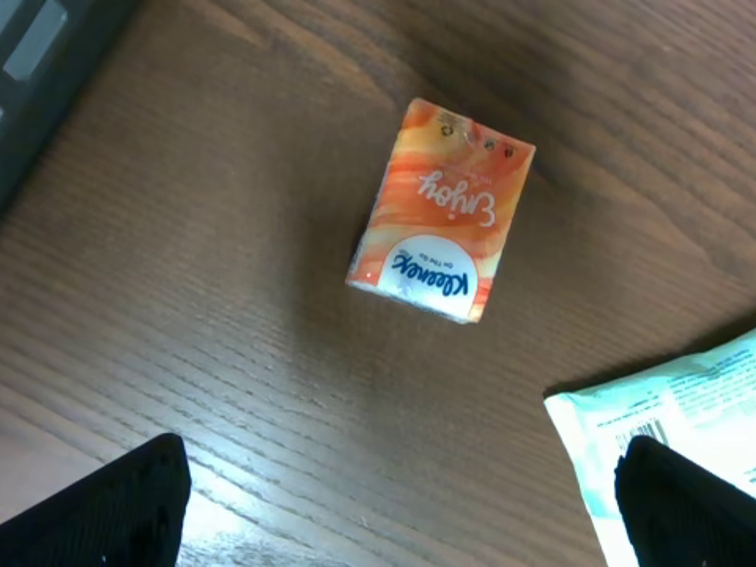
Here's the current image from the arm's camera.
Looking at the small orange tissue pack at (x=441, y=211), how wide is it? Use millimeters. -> 51 mm.
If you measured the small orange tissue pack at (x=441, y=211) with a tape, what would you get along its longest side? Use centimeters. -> 7.5 cm.
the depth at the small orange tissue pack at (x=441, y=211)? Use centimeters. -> 19.2 cm.
